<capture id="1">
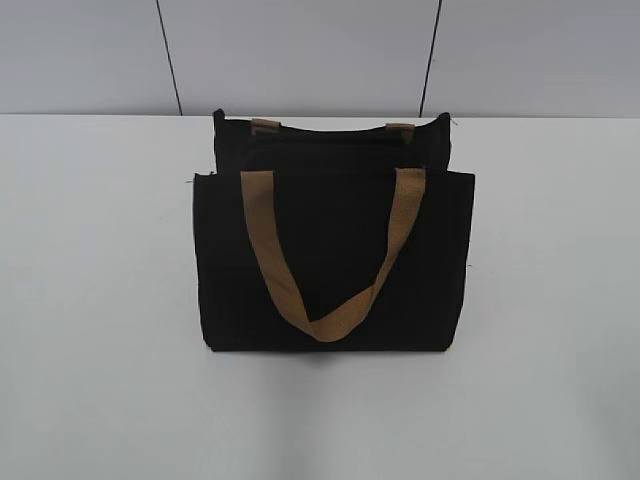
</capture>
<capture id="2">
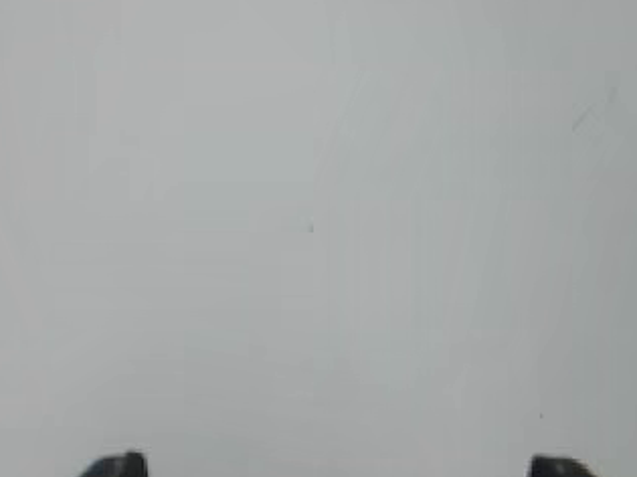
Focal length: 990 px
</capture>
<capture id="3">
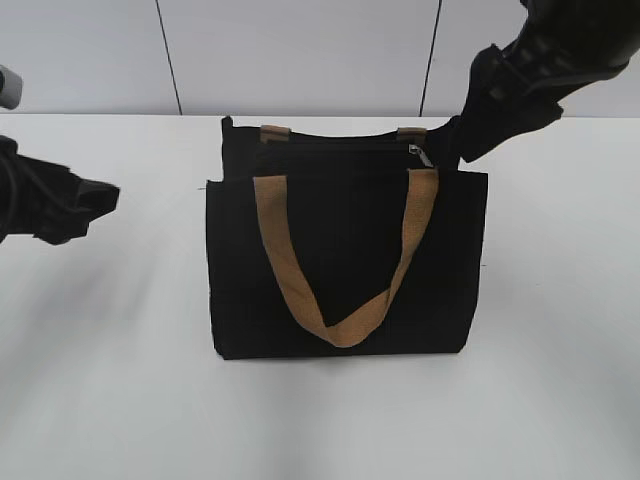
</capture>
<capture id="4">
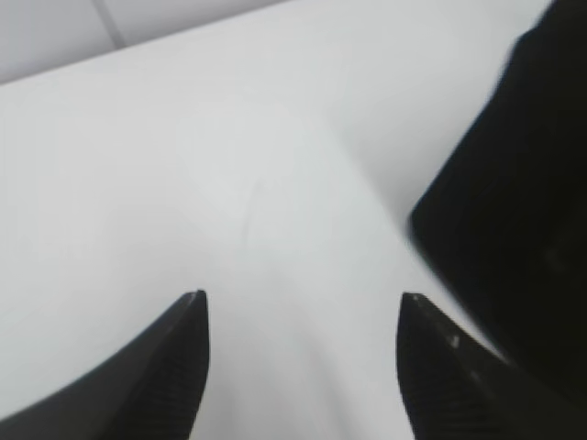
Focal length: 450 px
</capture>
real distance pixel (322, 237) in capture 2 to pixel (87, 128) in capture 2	5.1 in.
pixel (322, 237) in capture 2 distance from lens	16.7 in.
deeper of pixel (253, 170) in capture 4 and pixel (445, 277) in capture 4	Pixel (253, 170) in capture 4.
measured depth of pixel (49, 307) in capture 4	11.4 in.
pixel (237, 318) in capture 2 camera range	15.4 in.
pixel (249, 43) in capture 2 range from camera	20.6 in.
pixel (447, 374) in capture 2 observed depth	14.8 in.
